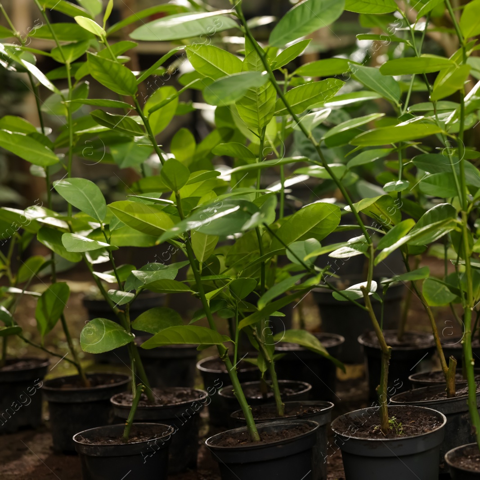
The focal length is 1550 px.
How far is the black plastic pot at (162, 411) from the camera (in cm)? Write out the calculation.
Edge pixels: (110, 399), (206, 399)
Real span: about 12.3 cm
Span in pixels = 206 - 110 = 96 px
Depth = focal length * real span / span in pixels = 1550 * 12.3 / 96 = 198.6 cm
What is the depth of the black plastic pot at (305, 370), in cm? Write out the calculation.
Edge pixels: (273, 353), (339, 353)
Real span: about 9.5 cm
Span in pixels = 339 - 273 = 66 px
Depth = focal length * real span / span in pixels = 1550 * 9.5 / 66 = 223.1 cm
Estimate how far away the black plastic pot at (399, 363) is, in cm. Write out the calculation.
Edge pixels: (358, 340), (434, 341)
Real span: about 10.9 cm
Span in pixels = sqrt((434 - 358)^2 + (341 - 340)^2) = 76 px
Depth = focal length * real span / span in pixels = 1550 * 10.9 / 76 = 222.3 cm
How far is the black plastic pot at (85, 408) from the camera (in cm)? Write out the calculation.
Edge pixels: (42, 387), (127, 387)
Real span: about 11.4 cm
Span in pixels = 127 - 42 = 85 px
Depth = focal length * real span / span in pixels = 1550 * 11.4 / 85 = 207.9 cm
